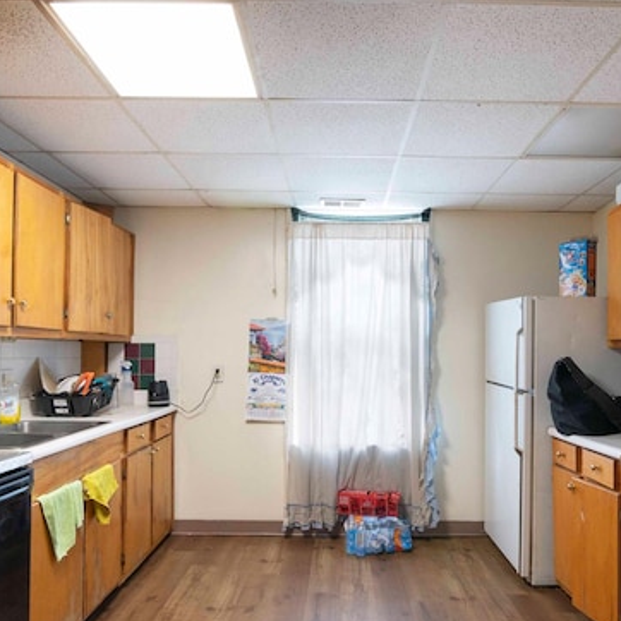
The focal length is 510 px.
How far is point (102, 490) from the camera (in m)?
2.365
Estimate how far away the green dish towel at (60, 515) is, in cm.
204.3
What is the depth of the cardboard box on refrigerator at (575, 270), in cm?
295.3
